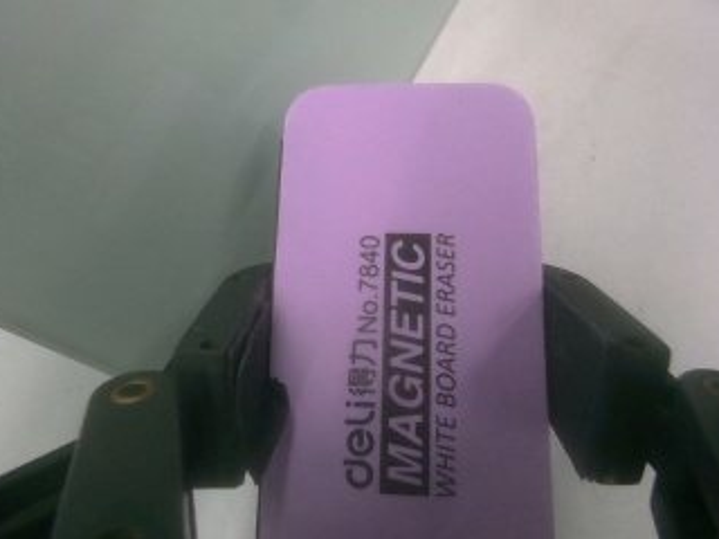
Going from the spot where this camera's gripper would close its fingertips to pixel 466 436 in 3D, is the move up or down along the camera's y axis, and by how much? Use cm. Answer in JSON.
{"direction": "down", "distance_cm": 2.1}

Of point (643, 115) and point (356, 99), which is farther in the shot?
point (643, 115)

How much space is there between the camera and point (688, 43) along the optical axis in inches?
7.40

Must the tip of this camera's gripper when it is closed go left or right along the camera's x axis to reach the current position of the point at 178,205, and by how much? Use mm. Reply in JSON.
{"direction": "left", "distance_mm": 46}

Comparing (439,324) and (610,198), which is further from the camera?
(610,198)

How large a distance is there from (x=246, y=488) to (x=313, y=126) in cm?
8.7

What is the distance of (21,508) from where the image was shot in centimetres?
6.1

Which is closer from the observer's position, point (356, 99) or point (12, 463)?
point (356, 99)

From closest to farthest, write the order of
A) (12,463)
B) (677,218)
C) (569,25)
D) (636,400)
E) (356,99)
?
(636,400) < (356,99) < (12,463) < (677,218) < (569,25)

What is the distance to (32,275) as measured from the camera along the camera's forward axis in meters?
0.080

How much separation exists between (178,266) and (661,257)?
14.2 cm

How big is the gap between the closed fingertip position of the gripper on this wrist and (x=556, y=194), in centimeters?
8.0

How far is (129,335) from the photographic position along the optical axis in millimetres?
100

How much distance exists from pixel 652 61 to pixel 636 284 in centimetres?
9.4

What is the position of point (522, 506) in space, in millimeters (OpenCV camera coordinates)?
(27, 40, 81)

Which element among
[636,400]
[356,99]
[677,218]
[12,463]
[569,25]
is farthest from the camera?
[569,25]

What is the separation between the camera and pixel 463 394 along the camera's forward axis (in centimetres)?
8.5

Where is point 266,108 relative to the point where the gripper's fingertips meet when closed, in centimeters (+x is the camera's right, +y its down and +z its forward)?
(-3.0, -4.6, 0.3)

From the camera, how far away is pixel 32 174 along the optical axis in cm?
7.6

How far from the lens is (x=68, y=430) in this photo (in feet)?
0.424

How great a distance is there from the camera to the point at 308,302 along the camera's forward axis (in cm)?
8.7

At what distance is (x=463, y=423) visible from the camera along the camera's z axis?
84 millimetres

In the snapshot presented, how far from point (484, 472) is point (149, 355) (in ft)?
0.239

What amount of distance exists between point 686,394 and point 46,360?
150mm

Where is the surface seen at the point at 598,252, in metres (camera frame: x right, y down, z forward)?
(0.075, -0.005, 0.153)

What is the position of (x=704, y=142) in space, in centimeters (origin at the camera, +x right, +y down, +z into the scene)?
(12.0, -4.4, 17.0)

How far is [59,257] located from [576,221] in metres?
0.142
